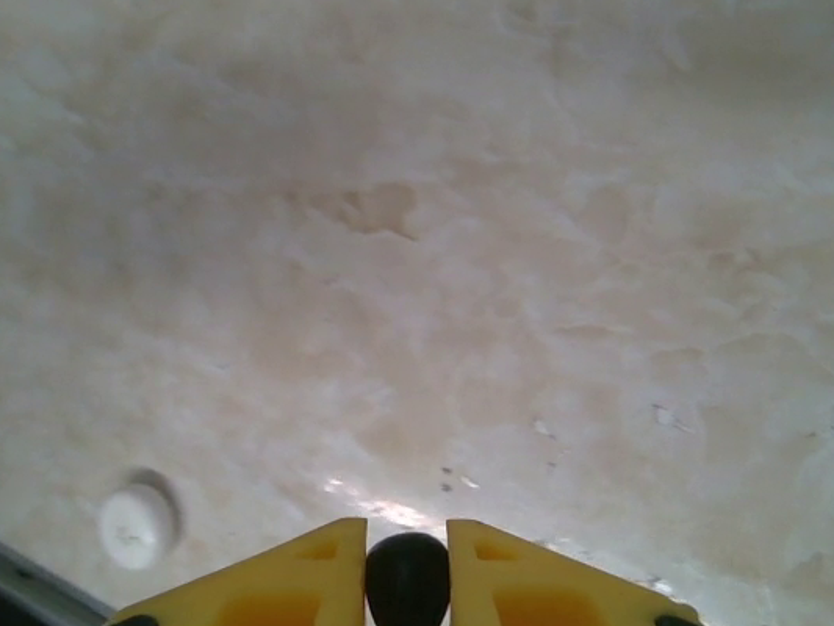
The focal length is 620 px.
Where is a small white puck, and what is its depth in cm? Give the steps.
Position in the image: (135, 515)
Opposite edges: (136, 484), (136, 568)
Size in pixels = 568 - 484 = 84 px
Physical size ~ 4.9 cm
Distance = focal length * physical size / size in pixels = 620 * 4.9 / 84 = 36.2 cm
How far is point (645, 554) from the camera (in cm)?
26.0
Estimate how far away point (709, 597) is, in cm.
25.0
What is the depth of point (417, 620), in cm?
9.1
